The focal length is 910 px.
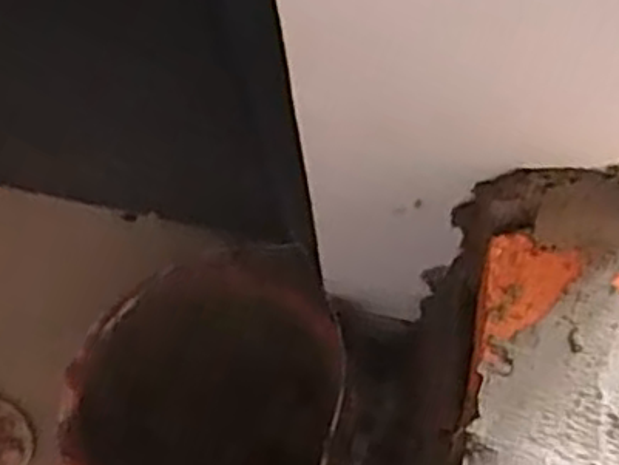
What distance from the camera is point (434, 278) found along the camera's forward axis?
696 millimetres

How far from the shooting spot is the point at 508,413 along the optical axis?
0.41 meters

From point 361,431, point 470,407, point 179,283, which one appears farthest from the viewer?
point 361,431

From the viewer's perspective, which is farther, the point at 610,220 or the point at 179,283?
the point at 179,283

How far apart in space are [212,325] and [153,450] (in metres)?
0.14

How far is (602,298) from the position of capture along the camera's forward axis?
425 millimetres

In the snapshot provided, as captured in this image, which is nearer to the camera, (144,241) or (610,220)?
(610,220)

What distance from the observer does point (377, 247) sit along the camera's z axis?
2.049 ft

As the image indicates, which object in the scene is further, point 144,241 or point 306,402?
point 144,241

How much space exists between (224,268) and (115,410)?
17.9cm

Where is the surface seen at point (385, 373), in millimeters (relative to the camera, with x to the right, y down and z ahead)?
(78, 144, 941)

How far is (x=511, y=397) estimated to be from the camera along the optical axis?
0.41 metres

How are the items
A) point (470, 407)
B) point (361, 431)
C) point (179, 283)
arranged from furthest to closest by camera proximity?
point (361, 431) → point (179, 283) → point (470, 407)

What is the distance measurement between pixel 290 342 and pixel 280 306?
0.04 meters

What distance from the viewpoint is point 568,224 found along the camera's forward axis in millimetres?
438

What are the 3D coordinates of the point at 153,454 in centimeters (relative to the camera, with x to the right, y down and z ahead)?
(-14.5, 20.7, 86.6)

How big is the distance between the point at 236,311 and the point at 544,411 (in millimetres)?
442

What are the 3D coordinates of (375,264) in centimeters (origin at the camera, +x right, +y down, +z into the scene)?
(4.9, 2.4, 66.7)

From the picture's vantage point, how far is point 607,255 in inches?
16.92

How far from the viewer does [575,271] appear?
0.43m

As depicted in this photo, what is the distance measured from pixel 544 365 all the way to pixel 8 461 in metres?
0.65

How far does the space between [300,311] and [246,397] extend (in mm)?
105

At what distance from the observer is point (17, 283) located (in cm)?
97.1
